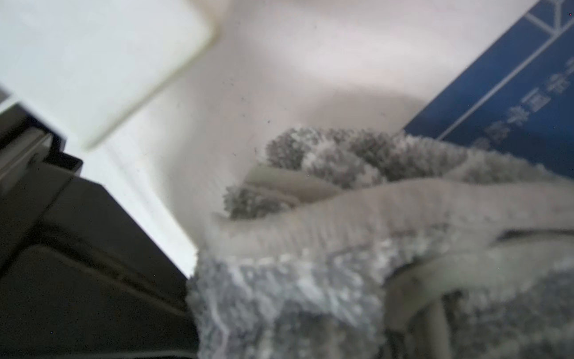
please estimate depth for the spot at pixel (375, 87)
Use mm. A rough figure will do.

~94 millimetres

please estimate depth for the spot at pixel (258, 87)
Use mm. A rough figure will do.

~123 millimetres

please estimate depth for the spot at pixel (547, 77)
Use mm. A rough figure will do.

~73 millimetres

please estimate depth for the spot at pixel (434, 79)
Use mm. A rough figure will do.

~86 millimetres

please estimate depth for the spot at pixel (487, 40)
Use mm. A rough figure will do.

~79 millimetres

please estimate depth for the spot at pixel (287, 316)
Use mm. A rough figure will do.

~70 millimetres

For the log: distance between the spot at pixel (530, 64) and the spot at pixel (487, 40) in mm? A rough figure will do.

~12 millimetres

